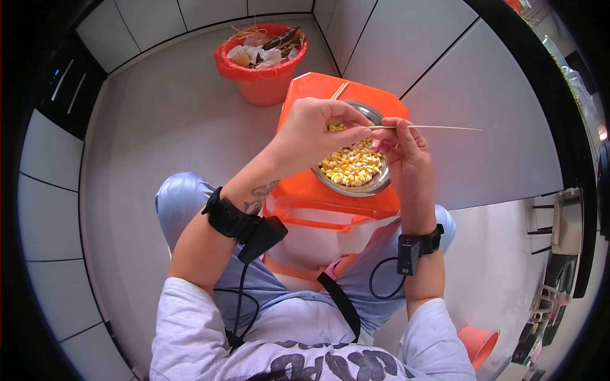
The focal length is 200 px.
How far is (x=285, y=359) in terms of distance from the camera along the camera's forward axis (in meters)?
0.189

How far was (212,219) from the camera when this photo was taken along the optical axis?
194 millimetres

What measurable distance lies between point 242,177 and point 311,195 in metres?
0.161

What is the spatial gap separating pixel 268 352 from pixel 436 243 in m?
0.308

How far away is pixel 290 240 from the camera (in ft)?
2.593

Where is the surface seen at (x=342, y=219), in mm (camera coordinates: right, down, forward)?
(118, 122, 853)

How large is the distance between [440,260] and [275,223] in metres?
0.282

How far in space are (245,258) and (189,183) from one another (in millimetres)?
136

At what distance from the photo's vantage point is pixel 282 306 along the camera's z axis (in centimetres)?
35.1

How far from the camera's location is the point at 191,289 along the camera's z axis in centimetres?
18.7

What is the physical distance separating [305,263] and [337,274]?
0.606 ft

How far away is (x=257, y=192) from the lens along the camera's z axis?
0.668 ft

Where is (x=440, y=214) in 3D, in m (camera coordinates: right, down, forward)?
(0.257, 0.047, 0.344)

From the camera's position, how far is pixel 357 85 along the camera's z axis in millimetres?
398

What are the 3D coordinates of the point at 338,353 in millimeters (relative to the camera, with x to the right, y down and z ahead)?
(35, 252, 227)

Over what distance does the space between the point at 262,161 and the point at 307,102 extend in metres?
0.079

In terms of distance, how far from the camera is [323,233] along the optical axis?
32.16 inches

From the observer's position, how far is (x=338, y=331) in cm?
30.4
